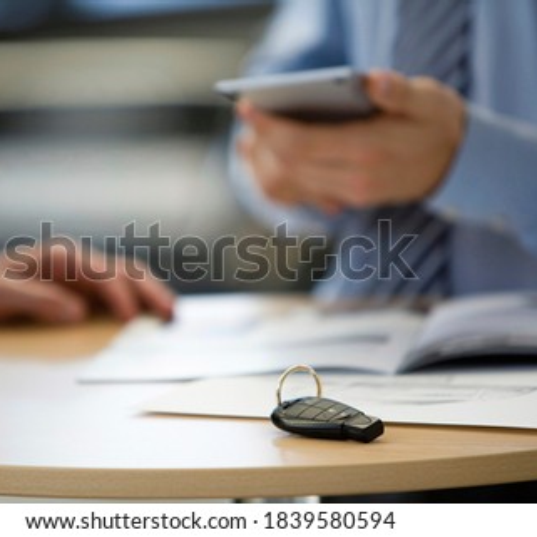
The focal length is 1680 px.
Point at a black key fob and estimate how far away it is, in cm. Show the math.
Position in the image: (325, 420)
Edge pixels: (273, 412), (382, 429)
Span in pixels = √((382 - 273)² + (429 - 412)²) = 110 px
True span ≈ 6.6 cm
Distance from the camera = focal length × true span / span in pixels = 1680 × 6.6 / 110 = 100.8 cm
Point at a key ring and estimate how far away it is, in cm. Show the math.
Position in the image: (298, 370)
Edge pixels: (276, 387), (317, 373)
Span in pixels = √((317 - 276)² + (387 - 373)²) = 43 px
True span ≈ 2.7 cm
Distance from the camera = focal length × true span / span in pixels = 1680 × 2.7 / 43 = 105.5 cm
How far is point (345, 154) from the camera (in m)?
1.40
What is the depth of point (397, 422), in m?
1.03
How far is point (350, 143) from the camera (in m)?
1.39
